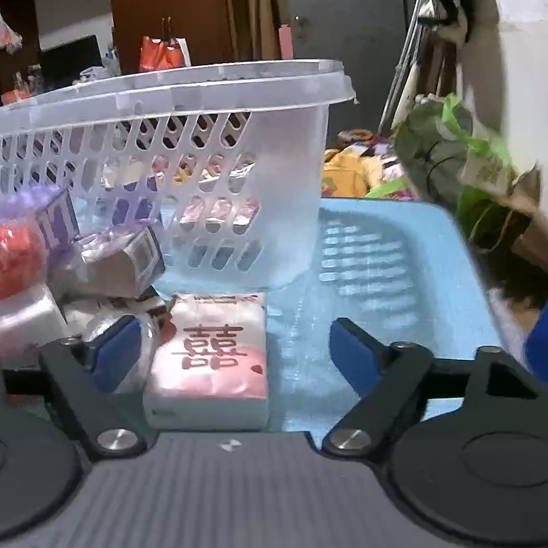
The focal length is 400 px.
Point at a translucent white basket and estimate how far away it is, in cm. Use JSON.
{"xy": [157, 172], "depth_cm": 22.0}
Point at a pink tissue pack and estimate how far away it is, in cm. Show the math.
Position in the image: (212, 363)
Opposite edges: (152, 362), (266, 362)
Apparent size = 266 - 152 = 114 px
Actual size ≈ 4.8 cm
Distance from the camera = focal length * actual size / apparent size = 400 * 4.8 / 114 = 16.8 cm
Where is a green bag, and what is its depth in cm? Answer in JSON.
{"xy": [449, 161], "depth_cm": 84.7}
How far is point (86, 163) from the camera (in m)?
0.23
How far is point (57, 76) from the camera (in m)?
2.84
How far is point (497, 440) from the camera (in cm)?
4.8
